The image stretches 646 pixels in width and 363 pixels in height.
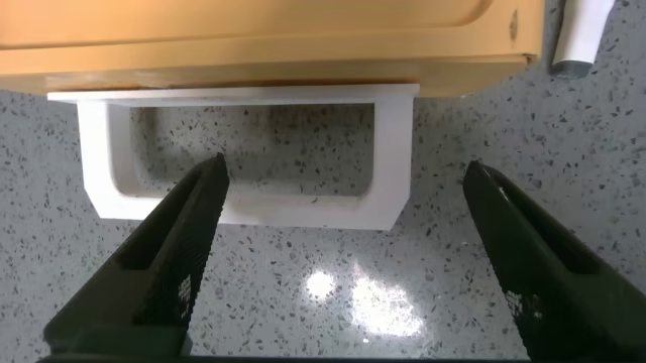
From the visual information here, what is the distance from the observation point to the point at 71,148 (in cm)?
19.6

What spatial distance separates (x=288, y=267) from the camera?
7.27 inches

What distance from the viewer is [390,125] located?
0.13m

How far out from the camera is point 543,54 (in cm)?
15.5

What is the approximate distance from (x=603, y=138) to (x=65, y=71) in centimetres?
22.5

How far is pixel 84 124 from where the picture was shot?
14.4 centimetres

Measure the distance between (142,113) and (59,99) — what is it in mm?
54

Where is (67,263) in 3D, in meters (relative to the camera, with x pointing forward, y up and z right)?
(0.205, -0.050, -0.160)

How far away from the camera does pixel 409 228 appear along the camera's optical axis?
17.3 cm

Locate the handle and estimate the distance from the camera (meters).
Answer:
[252, 207], 0.139 meters

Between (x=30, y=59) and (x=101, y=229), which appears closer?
(x=30, y=59)

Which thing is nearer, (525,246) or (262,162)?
(525,246)

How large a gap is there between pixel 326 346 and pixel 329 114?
0.427 feet

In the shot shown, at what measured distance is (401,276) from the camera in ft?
0.58

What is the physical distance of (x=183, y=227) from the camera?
0.295 feet

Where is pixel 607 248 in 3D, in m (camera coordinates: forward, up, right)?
(0.160, -0.031, 0.142)

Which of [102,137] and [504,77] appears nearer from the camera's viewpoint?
[504,77]
